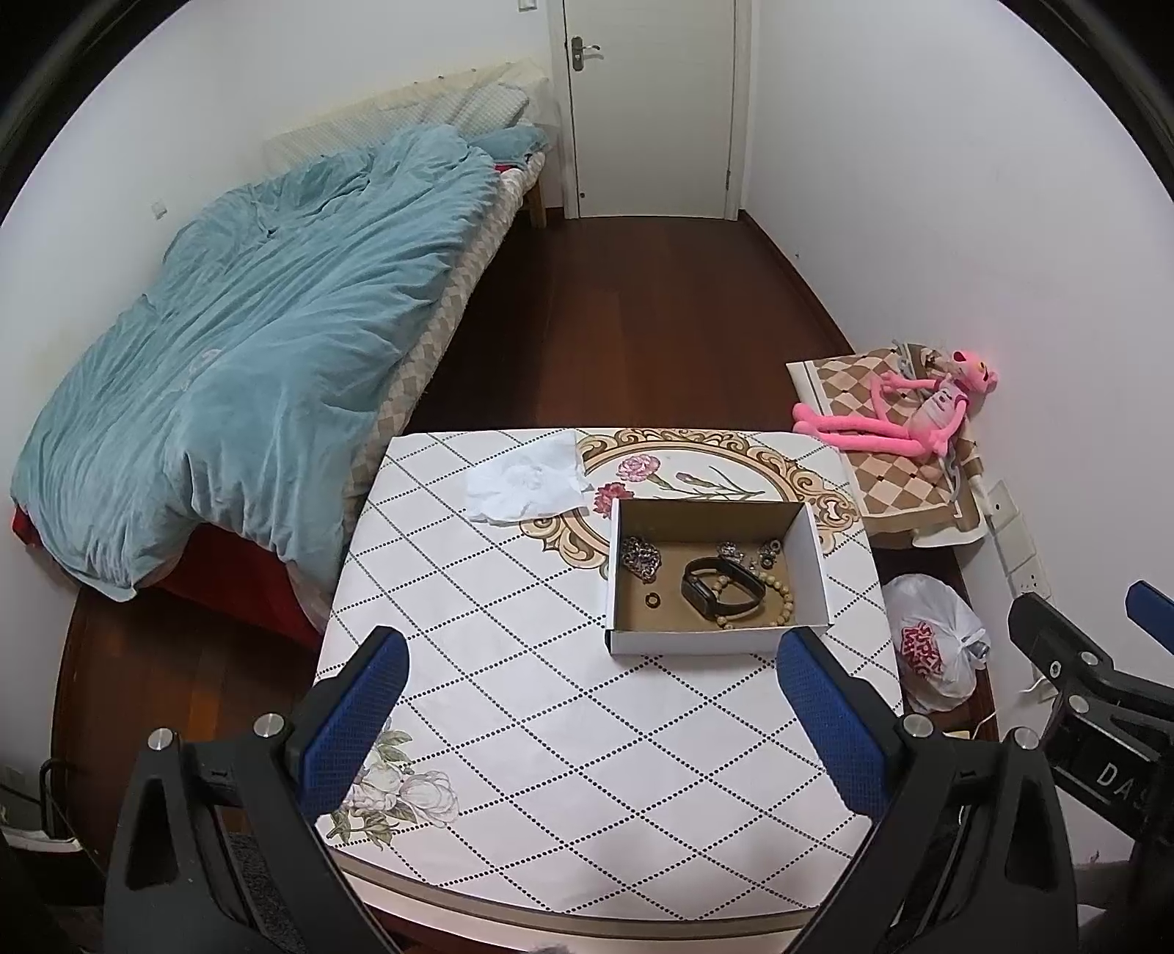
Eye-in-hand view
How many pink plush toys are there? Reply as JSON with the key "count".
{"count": 1}
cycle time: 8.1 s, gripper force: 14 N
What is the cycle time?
The cycle time is 8.1 s.
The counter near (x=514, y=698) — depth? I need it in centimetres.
Close to 36.0 cm.
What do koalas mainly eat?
Eucalyptus leaves
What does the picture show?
A bedroom with a bed, a closed door and a cloth-covered table holding a small open box of jewelry and a wristband, seen past dark gripper fingers with blue pads.
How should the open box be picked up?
Keep it level, gripping opposite sides
